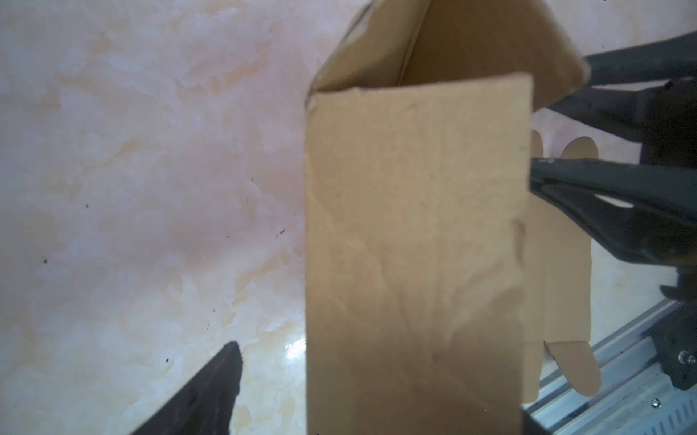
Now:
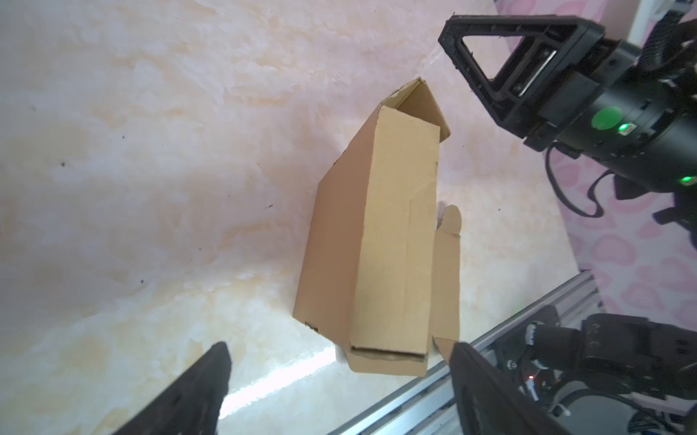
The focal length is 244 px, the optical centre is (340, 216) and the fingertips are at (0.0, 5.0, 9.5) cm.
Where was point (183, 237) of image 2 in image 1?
[191, 303]
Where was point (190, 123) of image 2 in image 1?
[150, 156]
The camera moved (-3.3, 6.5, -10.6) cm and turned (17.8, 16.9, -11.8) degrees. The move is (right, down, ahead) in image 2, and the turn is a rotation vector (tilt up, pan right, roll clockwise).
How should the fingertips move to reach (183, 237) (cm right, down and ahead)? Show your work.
In image 1: (191, 303)
Lens distortion: small
With the camera's turn undone = (191, 303) rotated by (-17.8, -16.9, 11.8) degrees = (-20, 389)
Disparity in x = -20 - 183 = -203 px
Pixels from centre = -20 - 340 = -360 px
Depth = (focal length * move right - pixels from centre * move ahead) / disparity = (244 * (-3.3) - (-360) * (-10.6)) / (-203) = (-805.2 - 3816) / (-203) = -4621.2 / (-203) = 22.8 cm
Right of the camera: about -14.7 cm
Down from the camera: about 1.8 cm
Offset = (right, down, depth) - fingertips = (-14.7, 1.8, 22.8) - (0.0, 5.0, 9.5) = (-14.7, -3.2, 13.3) cm
Between the fingers? no
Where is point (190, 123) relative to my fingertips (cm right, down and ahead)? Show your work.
In image 1: (150, 156)
Lens distortion: small
With the camera's turn undone = (150, 156) rotated by (-17.8, -16.9, 11.8) degrees = (31, 170)
Disparity in x = 31 - 190 = -159 px
Pixels from centre = 31 - 340 = -309 px
Depth = (focal length * move right - pixels from centre * move ahead) / disparity = (244 * (-3.3) - (-309) * (-10.6)) / (-159) = (-805.2 - 3275.4) / (-159) = -4080.6 / (-159) = 25.7 cm
Right of the camera: about -15.9 cm
Down from the camera: about -9.2 cm
Offset = (right, down, depth) - fingertips = (-15.9, -9.2, 25.7) - (0.0, 5.0, 9.5) = (-15.9, -14.2, 16.2) cm
Between the fingers? no
